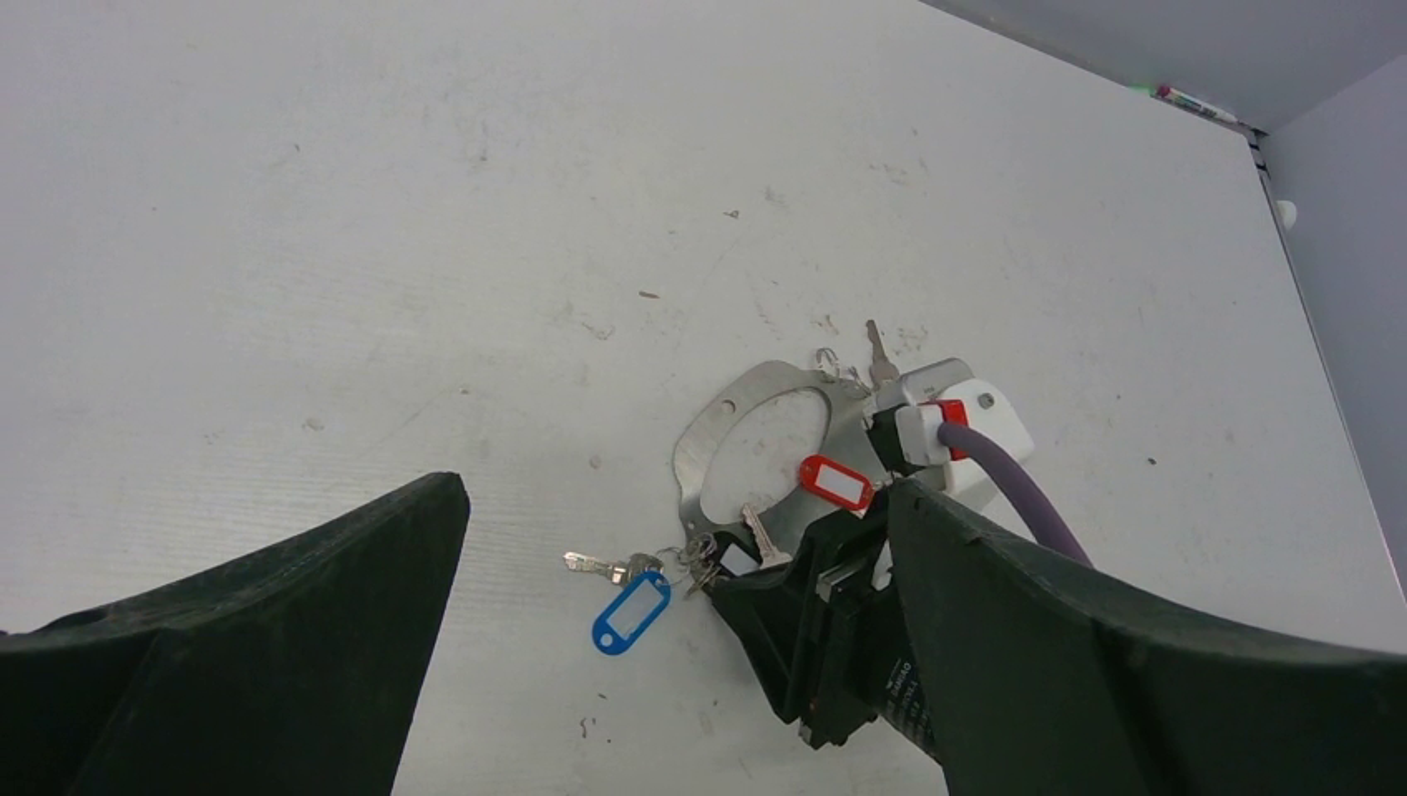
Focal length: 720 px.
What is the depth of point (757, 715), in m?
0.373
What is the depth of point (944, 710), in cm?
11.4
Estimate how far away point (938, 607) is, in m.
0.117
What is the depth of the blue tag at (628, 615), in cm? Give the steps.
Physical size ≈ 4.8 cm
Opposite edges: (599, 648), (663, 577)
Size in pixels = √((663 - 599)² + (648 - 577)²) = 96 px
Depth = focal length · physical size / size in pixels = 720 · 4.8 / 96 = 36.0 cm
